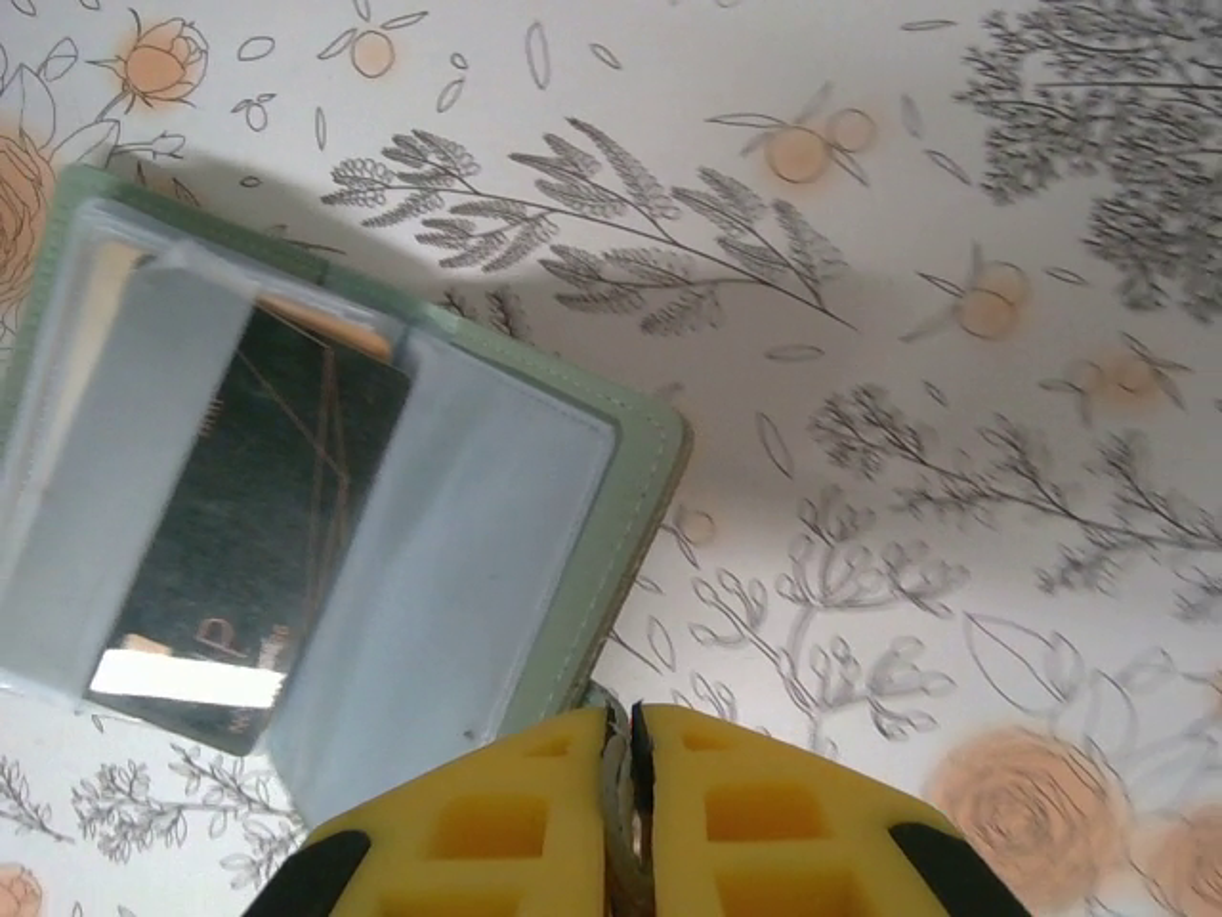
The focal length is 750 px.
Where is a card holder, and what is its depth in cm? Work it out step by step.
Pixel: (325, 526)
Opposite edges: (191, 738), (387, 288)
Apparent size = √((387 - 191)² + (738 - 288)²) = 491 px
Physical size ≈ 9.9 cm
Distance = focal length · physical size / apparent size = 750 · 9.9 / 491 = 15.1 cm
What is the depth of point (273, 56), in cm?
15.6
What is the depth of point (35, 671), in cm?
14.3
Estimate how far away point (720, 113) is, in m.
0.147
